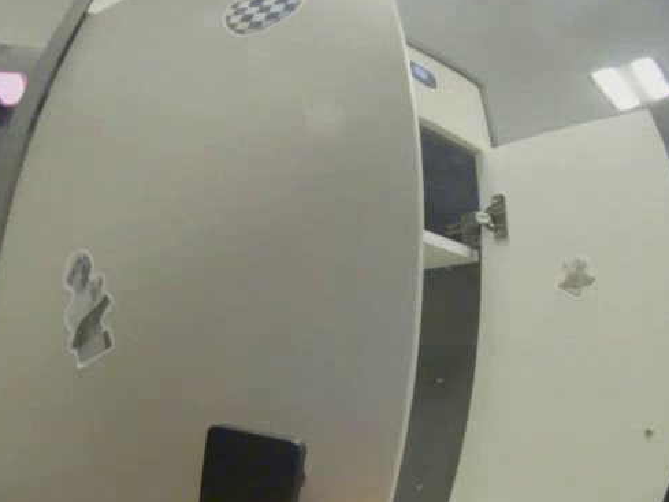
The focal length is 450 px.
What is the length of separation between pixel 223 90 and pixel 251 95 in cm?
1.3

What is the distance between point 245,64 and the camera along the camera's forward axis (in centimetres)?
18.1

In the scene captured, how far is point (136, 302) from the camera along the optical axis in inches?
5.68

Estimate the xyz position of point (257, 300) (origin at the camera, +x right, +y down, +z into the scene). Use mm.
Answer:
(-26, 19, 144)

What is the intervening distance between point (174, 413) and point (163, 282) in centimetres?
5.4

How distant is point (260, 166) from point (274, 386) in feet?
0.299

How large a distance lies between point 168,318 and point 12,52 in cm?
90.3

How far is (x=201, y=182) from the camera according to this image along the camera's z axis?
0.160 meters

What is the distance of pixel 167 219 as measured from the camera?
0.155 m

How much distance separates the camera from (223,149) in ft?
0.540

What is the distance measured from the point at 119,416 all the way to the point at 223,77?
16.7 cm

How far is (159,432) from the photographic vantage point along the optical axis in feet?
0.426

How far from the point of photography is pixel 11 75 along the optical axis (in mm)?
616

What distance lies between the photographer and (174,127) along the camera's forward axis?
168mm

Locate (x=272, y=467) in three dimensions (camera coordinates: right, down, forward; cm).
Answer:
(-1.4, 6.4, 10.2)

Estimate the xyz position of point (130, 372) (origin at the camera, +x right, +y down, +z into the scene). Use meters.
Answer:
(-0.072, 0.048, 0.136)

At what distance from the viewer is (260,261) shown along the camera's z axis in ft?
0.490

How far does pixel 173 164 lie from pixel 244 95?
47mm
